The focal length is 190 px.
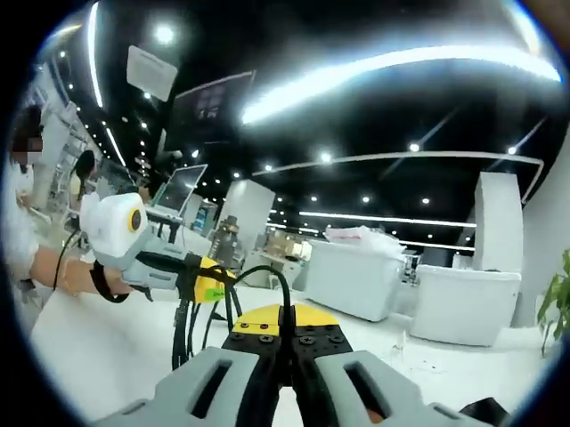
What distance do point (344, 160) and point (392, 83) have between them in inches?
66.76

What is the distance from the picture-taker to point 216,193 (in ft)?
18.463

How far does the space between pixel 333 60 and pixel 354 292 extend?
2149 millimetres

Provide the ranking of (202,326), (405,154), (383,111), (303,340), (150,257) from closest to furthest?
(303,340) → (150,257) → (202,326) → (383,111) → (405,154)

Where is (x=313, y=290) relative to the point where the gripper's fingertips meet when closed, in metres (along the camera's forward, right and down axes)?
(0.666, 0.080, 0.286)

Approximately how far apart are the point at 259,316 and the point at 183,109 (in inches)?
44.31

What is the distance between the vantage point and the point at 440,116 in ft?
5.256

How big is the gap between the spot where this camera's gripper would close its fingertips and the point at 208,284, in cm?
11.8

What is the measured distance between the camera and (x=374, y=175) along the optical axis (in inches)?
140.46

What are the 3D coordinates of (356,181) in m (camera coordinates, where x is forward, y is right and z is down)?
(3.997, 1.407, -0.745)

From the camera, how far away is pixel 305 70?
172.2 cm

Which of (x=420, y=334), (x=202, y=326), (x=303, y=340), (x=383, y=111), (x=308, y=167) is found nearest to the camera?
(x=303, y=340)

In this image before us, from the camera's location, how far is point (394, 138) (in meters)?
2.399

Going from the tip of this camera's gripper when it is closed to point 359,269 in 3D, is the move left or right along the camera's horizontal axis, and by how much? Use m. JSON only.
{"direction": "right", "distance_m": 0.240}

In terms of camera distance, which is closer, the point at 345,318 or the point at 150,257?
the point at 150,257

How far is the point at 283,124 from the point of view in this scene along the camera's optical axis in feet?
9.919

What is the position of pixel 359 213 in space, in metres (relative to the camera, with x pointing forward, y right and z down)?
(5.112, 1.861, -0.012)

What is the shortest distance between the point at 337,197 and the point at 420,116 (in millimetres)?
3378

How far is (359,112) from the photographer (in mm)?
2251

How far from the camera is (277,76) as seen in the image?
6.151ft

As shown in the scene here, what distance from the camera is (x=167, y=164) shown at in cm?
137.1

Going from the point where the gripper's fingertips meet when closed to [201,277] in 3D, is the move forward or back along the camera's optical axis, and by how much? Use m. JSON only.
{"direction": "forward", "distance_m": 0.057}

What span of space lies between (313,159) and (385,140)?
156.0 centimetres

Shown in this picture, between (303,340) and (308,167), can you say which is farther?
(308,167)

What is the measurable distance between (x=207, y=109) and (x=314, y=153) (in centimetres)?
299.1

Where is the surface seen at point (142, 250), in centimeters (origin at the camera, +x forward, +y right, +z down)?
(17.2, -18.3, 4.4)
